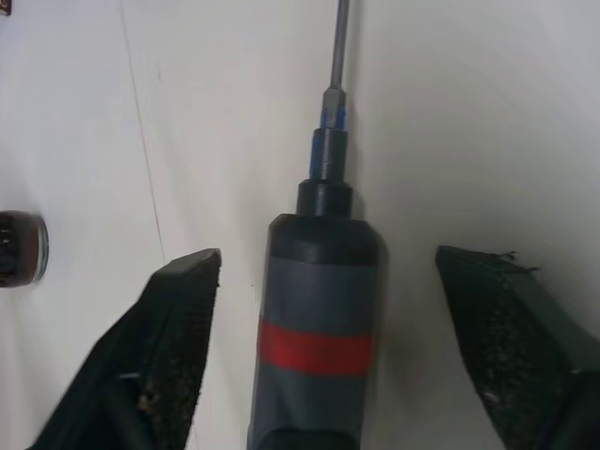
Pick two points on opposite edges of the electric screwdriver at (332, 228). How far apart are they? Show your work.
Physical span ≈ 2.9 cm
Opposite edges: (273, 222), (376, 233)
Span in pixels = √((376 − 273)² + (233 − 222)²) = 104 px
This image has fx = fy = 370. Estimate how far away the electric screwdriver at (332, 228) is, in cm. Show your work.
Distance from the camera = focal length × physical span / span in pixels = 370 × 2.9 / 104 = 10.3 cm
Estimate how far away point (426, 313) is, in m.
0.102
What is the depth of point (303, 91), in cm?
12.4
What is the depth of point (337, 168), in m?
0.105
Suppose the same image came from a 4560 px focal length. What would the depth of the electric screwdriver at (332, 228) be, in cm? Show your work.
Distance from the camera = focal length × physical span / span in pixels = 4560 × 2.9 / 104 = 127.2 cm
